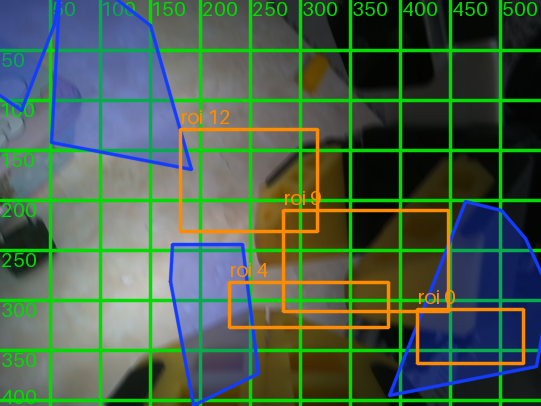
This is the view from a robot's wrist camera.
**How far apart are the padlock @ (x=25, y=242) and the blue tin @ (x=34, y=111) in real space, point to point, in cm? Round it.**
9

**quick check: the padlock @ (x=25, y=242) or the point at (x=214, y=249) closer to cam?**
padlock @ (x=25, y=242)

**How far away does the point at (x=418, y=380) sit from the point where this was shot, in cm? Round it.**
37

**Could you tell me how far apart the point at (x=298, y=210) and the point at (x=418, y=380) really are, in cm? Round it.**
34

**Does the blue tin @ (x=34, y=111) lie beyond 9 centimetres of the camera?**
Yep.

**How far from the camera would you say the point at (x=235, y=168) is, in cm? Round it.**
38

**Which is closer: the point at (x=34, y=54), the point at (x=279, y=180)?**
point at (x=279, y=180)

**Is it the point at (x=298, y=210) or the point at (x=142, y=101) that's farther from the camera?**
point at (x=142, y=101)

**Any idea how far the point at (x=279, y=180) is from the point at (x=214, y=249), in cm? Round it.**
18

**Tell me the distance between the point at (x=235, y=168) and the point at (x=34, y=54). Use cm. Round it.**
22

